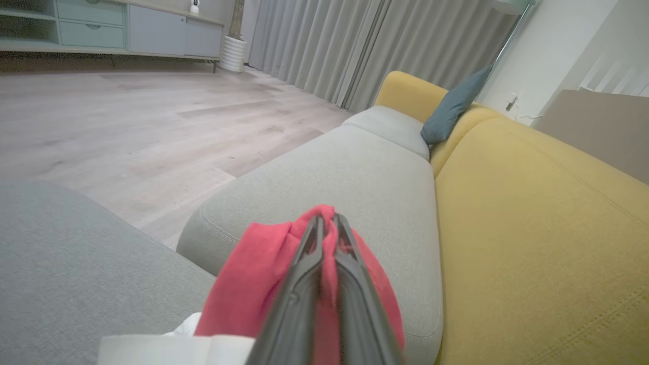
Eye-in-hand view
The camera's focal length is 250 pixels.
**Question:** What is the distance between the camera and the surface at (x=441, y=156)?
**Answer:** 1.381m

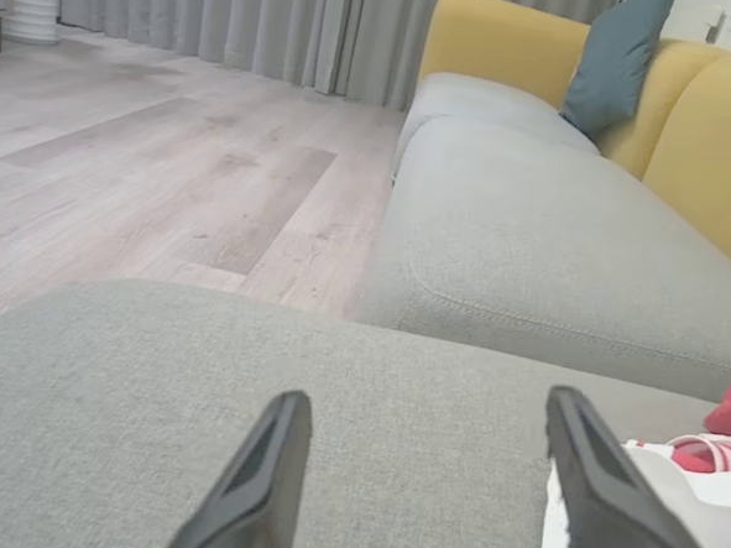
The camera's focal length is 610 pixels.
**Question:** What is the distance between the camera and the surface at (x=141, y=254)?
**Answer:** 1.307m

